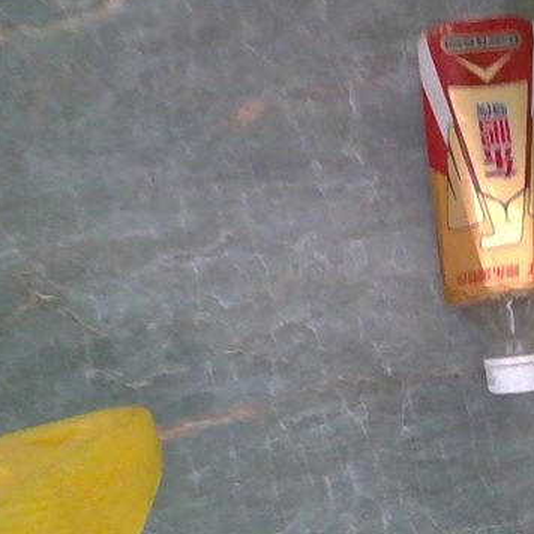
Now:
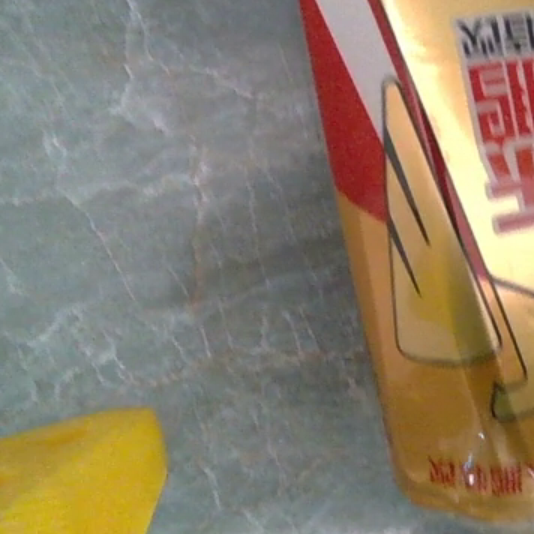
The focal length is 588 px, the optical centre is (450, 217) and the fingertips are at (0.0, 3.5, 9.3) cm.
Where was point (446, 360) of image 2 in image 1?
[464, 227]
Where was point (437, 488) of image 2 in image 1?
[459, 287]
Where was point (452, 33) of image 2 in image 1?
[473, 108]
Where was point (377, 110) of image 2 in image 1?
[446, 135]
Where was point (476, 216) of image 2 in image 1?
[478, 171]
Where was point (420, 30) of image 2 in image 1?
[462, 107]
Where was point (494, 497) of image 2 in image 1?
[479, 284]
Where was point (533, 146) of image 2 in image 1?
[501, 147]
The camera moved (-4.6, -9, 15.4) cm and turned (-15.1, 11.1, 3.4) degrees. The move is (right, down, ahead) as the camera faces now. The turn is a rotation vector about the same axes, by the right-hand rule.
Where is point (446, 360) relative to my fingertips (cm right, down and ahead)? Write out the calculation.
Match in image 1: (464, 227)
Lens distortion: small
Without the rotation = (464, 227) rotated by (15.1, -11.1, -3.4) degrees = (343, 70)
Shift in y = 70 - 360 = -290 px
Pixels from centre = 70 - 217 = -147 px
Depth = (focal length × move down - pixels from centre × move ahead) / shift = (588 × (-9) - (-147) × 15.4) / (-290) = (-5292 - (-2263.8)) / (-290) = -3028.2 / (-290) = 10.4 cm
Right of the camera = (x - centre x) × depth / focal length = (446 - 450) × 10.4 / 588 = -0.1 cm
Down from the camera = (y - centre y) × depth / focal length = (360 - 217) × 10.4 / 588 = 2.5 cm
Offset = (right, down, depth) - fingertips = (-0.1, 2.5, 10.4) - (0.0, 3.5, 9.3) = (-0.1, -1.0, 1.1) cm
Between the fingers? maybe
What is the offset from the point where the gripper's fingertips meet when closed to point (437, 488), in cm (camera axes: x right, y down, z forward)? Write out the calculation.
Match in image 1: (459, 287)
Lens distortion: small
Without the rotation = (459, 287) rotated by (15.1, -11.1, -3.4) degrees = (343, 133)
Shift in y = 133 - 488 = -355 px
Pixels from centre = 133 - 217 = -84 px
Depth = (focal length × move down - pixels from centre × move ahead) / shift = (588 × (-9) - (-84) × 15.4) / (-355) = (-5292 - (-1293.6)) / (-355) = -3998.4 / (-355) = 11.3 cm
Right of the camera = (x - centre x) × depth / focal length = (437 - 450) × 11.3 / 588 = -0.2 cm
Down from the camera = (y - centre y) × depth / focal length = (488 - 217) × 11.3 / 588 = 5.2 cm
Offset = (right, down, depth) - fingertips = (-0.2, 5.2, 11.3) - (0.0, 3.5, 9.3) = (-0.2, 1.7, 2.0) cm
Between the fingers? no
